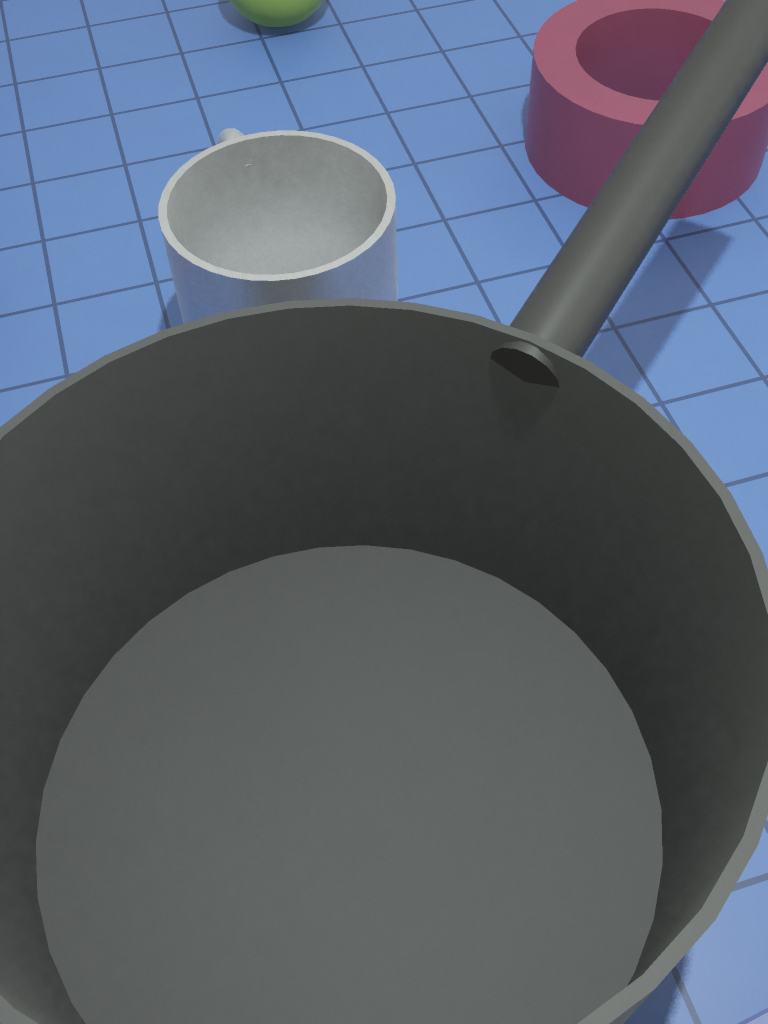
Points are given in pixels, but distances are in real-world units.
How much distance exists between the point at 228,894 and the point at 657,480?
169 mm

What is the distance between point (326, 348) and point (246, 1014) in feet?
0.61

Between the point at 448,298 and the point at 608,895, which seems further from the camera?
the point at 448,298

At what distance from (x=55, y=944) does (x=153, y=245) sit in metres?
0.31

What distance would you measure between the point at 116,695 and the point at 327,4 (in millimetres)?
437

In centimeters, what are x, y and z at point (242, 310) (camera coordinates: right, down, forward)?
(-3.9, -5.5, 29.6)

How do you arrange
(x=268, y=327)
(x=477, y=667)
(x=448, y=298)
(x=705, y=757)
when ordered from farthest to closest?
(x=448, y=298) > (x=477, y=667) > (x=268, y=327) > (x=705, y=757)

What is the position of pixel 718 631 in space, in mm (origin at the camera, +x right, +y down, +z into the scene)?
(83, 30, 267)

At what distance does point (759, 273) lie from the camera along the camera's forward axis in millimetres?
469

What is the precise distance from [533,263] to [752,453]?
0.13 meters

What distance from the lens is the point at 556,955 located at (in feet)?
0.98

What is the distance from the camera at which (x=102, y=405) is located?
0.960 feet

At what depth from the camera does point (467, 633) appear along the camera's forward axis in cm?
36.1

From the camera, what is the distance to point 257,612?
36.8 cm

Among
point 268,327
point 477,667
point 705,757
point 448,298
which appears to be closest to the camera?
point 705,757

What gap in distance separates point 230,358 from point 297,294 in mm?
68

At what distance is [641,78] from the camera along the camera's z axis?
0.54 meters

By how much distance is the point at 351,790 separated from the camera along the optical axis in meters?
0.33

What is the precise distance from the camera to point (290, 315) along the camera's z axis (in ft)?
0.98

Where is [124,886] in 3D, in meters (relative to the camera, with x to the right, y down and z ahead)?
(-0.075, 0.109, 0.314)

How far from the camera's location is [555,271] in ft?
0.98

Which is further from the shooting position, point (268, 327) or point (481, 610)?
point (481, 610)

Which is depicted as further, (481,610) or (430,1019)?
(481,610)
